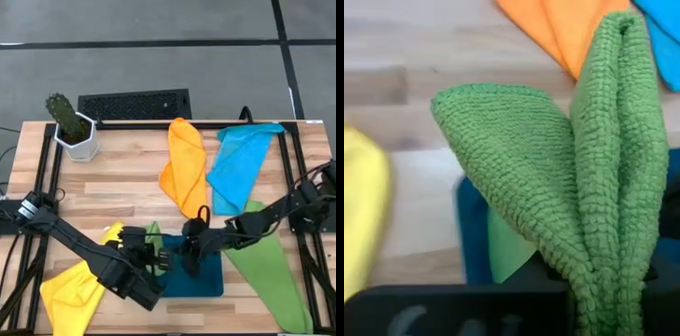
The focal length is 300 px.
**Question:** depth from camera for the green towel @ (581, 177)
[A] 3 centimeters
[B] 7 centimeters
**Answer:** [B] 7 centimeters

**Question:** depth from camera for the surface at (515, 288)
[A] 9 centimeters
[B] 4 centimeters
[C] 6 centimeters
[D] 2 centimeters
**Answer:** [B] 4 centimeters

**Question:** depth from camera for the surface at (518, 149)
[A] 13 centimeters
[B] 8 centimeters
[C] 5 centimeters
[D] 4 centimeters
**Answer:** [B] 8 centimeters

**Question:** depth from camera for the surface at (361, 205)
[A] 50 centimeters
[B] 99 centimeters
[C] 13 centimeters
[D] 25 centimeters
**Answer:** [D] 25 centimeters

